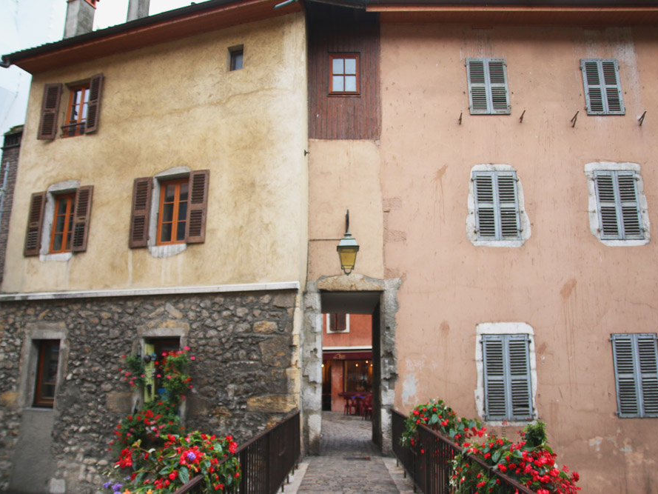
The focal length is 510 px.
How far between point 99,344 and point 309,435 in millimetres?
4083

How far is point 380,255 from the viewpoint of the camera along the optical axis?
360 inches

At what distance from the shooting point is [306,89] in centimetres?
977

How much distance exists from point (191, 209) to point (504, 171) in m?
5.70

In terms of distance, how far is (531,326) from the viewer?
8.72 meters

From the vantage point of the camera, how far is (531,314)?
8774 millimetres

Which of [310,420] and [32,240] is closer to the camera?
[310,420]

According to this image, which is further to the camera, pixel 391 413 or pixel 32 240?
pixel 32 240

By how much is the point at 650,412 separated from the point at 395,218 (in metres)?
5.36

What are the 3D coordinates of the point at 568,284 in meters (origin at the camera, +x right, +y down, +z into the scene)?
(4.18, 0.66, 8.85)

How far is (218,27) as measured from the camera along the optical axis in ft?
32.2

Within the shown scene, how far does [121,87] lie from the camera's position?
1041 centimetres

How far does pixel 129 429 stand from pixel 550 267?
759 centimetres

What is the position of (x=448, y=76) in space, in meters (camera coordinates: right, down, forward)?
(2.29, -3.24, 9.74)

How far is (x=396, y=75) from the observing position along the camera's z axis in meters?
9.77

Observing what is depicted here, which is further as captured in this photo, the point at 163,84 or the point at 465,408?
the point at 163,84

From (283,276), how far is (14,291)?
5734mm

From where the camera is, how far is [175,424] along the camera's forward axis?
27.1 ft

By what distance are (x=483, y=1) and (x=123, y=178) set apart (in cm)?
748

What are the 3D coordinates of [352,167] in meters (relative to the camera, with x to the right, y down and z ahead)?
(0.44, -1.49, 9.55)

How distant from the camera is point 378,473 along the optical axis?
7.30m
